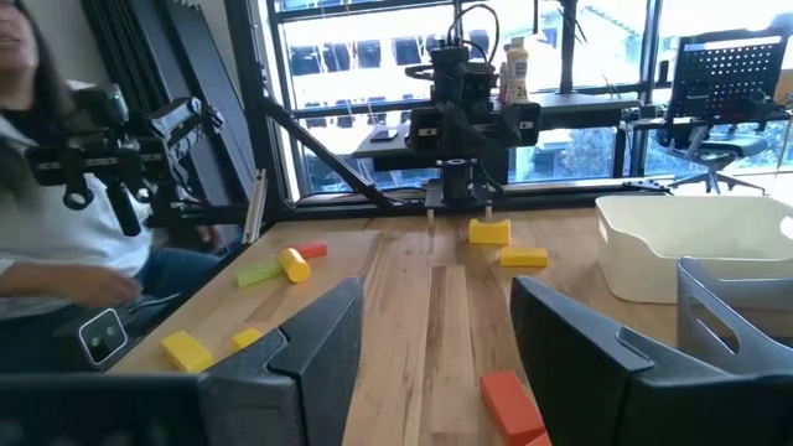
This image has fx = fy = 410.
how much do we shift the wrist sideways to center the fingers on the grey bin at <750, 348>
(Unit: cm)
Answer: 21.0 cm to the right
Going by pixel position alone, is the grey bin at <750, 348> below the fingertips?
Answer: yes
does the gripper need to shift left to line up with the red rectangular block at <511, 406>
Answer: no
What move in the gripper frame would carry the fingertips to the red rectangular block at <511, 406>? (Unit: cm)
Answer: 6.8 cm to the right, 17.2 cm down, 13.4 cm forward
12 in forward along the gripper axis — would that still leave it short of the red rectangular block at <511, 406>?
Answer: no
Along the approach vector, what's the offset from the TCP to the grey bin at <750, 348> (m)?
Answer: 0.116 m
